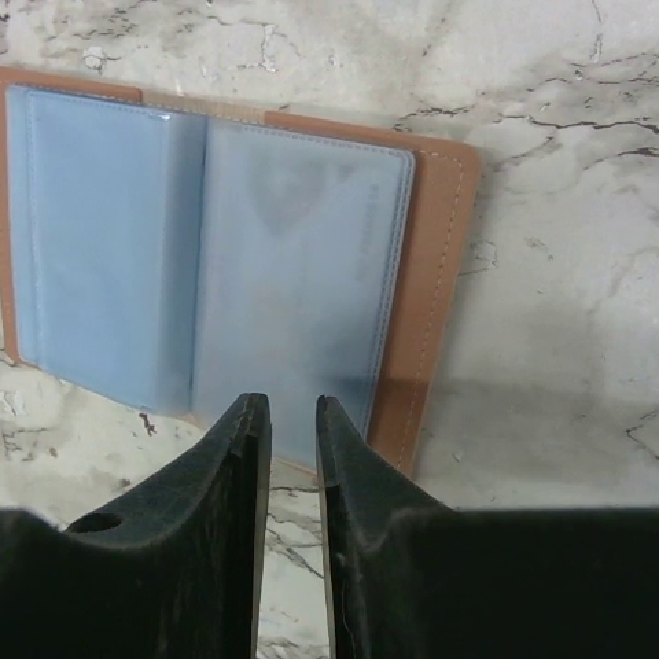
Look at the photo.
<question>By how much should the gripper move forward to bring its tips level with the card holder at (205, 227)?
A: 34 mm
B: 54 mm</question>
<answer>B: 54 mm</answer>
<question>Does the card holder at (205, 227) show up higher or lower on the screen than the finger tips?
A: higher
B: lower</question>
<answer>A: higher</answer>
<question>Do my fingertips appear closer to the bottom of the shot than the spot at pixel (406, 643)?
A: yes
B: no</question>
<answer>B: no</answer>
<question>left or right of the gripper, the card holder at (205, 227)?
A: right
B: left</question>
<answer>B: left</answer>
